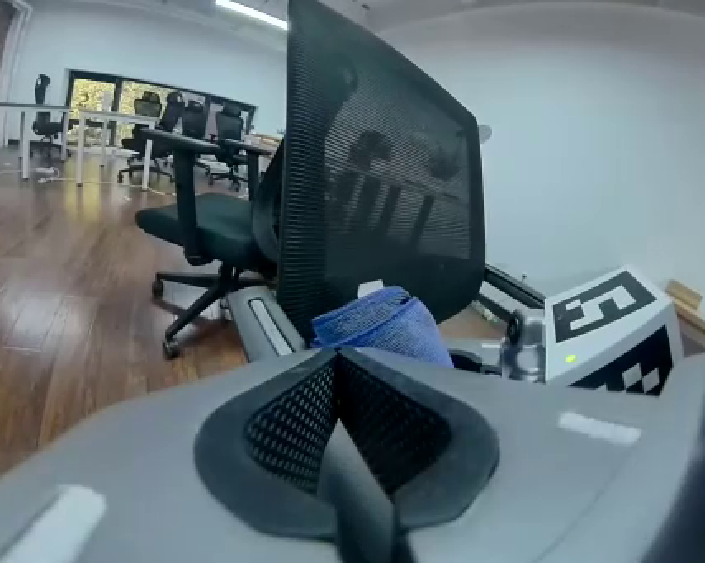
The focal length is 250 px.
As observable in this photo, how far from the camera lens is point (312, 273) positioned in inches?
8.94

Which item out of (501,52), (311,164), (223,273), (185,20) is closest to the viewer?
(311,164)

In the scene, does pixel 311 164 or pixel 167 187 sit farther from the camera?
pixel 167 187

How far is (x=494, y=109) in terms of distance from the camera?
1677mm

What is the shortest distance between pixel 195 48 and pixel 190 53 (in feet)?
0.384

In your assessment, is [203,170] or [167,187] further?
[203,170]

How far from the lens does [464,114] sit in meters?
0.437

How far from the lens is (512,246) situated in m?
1.814

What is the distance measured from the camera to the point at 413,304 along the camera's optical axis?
0.166 meters

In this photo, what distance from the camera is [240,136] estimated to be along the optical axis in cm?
285.1

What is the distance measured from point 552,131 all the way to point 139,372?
8.959ft

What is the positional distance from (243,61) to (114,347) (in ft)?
15.086

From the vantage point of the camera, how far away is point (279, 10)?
7.219 ft

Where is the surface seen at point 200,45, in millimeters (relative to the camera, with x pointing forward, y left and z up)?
(2407, 2397, 3635)

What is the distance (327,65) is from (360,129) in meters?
0.082

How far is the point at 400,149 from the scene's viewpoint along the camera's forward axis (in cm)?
30.2

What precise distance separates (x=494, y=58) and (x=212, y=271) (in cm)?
282.6

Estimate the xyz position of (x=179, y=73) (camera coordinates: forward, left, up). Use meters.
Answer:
(2.526, 2.752, 3.182)

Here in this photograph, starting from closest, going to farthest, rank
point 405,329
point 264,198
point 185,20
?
point 405,329 < point 264,198 < point 185,20

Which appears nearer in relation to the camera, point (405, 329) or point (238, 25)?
point (405, 329)

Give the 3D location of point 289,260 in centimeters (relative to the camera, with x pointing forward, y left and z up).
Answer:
(20.9, 5.3, 1.8)

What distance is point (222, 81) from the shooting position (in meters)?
2.966

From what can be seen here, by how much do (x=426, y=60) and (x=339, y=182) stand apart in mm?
2940
